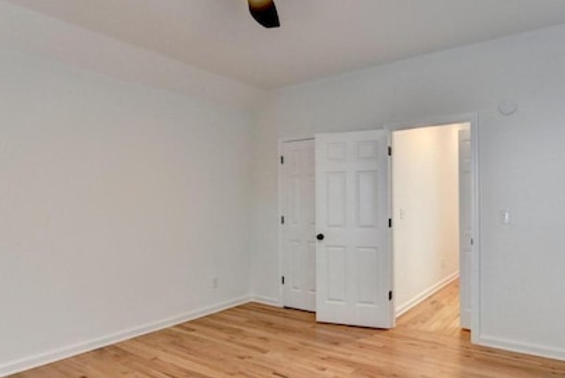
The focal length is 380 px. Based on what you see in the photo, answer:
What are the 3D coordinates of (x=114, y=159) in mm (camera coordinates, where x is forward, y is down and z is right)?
(3949, -285, -1640)

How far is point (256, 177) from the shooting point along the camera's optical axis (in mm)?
5307

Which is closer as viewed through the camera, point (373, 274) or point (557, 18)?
point (557, 18)

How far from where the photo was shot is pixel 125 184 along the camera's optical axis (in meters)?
4.03

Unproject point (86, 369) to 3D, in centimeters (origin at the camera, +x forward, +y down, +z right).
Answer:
(328, 148, -159)

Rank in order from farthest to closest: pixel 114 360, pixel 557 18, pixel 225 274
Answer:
pixel 225 274, pixel 114 360, pixel 557 18

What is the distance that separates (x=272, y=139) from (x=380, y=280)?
2.32m

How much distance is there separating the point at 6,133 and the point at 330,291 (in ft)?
10.9

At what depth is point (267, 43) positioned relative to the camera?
11.7ft

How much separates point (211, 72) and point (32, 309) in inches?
112

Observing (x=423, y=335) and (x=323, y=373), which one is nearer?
(x=323, y=373)

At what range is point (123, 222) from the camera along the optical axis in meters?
4.01

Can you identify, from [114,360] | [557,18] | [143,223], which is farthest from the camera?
[143,223]

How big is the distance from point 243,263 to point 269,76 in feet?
8.02

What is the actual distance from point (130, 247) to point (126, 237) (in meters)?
0.11

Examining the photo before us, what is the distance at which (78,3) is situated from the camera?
9.65ft

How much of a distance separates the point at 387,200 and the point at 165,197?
244 centimetres

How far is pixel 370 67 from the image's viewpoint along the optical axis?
412 cm

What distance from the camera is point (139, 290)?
4.10 meters

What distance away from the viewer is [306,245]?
4.77m

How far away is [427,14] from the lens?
114 inches

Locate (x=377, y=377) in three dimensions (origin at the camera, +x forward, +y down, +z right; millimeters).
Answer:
(2860, 1455, 741)

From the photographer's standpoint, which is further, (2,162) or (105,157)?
(105,157)
